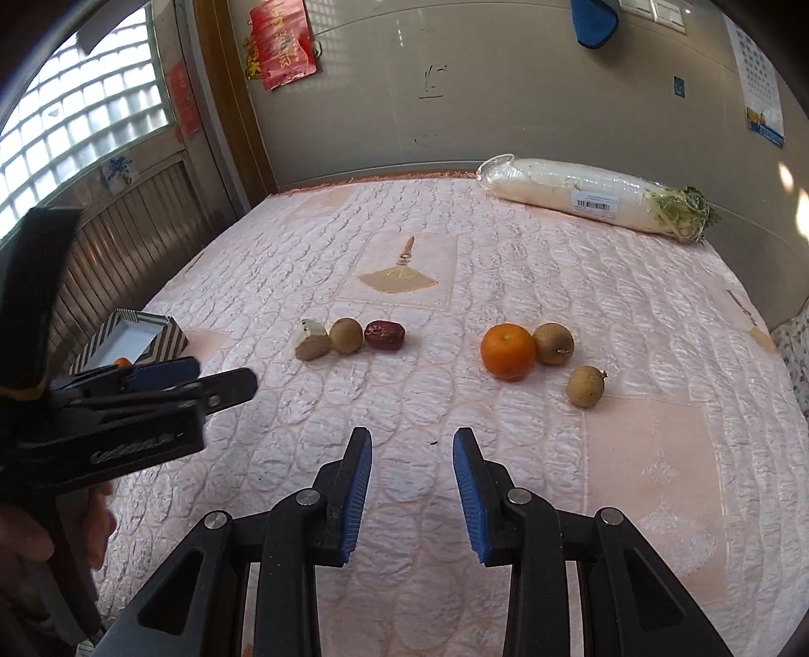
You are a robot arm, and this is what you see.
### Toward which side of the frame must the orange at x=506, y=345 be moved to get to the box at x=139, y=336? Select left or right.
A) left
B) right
A)

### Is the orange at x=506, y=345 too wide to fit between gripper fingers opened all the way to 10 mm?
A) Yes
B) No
A)

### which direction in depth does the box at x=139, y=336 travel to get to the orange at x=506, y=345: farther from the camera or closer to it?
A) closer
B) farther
A)

